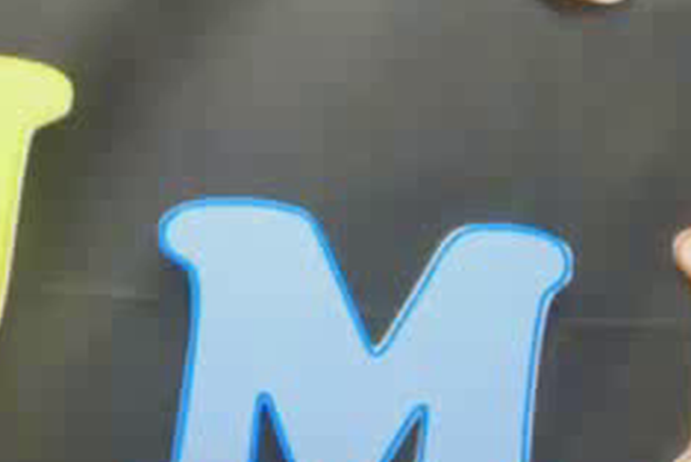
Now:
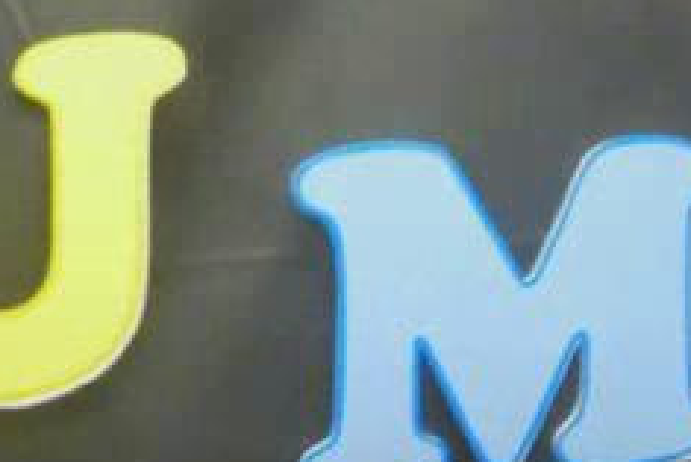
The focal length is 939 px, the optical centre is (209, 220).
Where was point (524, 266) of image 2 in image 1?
[375, 335]
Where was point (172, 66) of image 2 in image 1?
[59, 97]
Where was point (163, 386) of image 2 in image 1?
[4, 410]
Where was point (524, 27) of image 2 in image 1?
[406, 104]
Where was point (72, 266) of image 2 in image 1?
out of view
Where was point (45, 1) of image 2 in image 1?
out of view
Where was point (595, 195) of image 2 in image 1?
[452, 275]
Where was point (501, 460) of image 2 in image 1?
out of view
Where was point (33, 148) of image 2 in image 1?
out of view
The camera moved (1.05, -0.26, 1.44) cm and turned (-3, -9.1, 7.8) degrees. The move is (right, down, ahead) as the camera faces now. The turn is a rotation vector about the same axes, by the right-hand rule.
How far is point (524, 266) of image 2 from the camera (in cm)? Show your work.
In image 1: (375, 335)
Lens distortion: too large to triangulate
Depth ≈ 73.4 cm
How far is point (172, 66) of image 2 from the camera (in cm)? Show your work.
In image 1: (59, 97)
Lens distortion: too large to triangulate
Depth ≈ 75.4 cm
